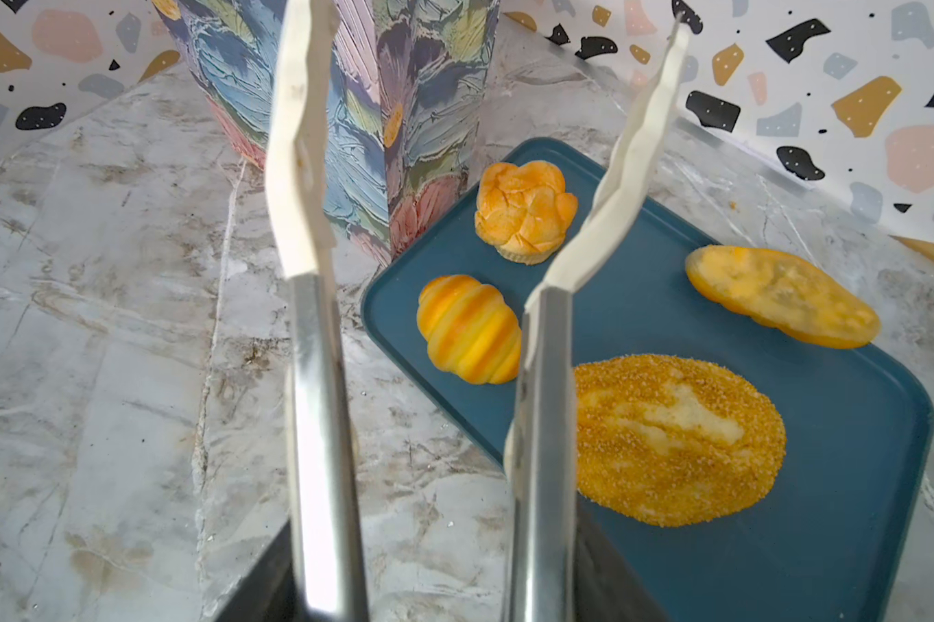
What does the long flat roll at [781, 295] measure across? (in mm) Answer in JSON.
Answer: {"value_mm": 59}
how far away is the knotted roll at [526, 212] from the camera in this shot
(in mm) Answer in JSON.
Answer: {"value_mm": 371}
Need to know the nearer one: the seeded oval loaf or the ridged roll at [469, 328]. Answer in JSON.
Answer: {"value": "seeded oval loaf"}
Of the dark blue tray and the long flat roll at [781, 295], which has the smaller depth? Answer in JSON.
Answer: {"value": "dark blue tray"}
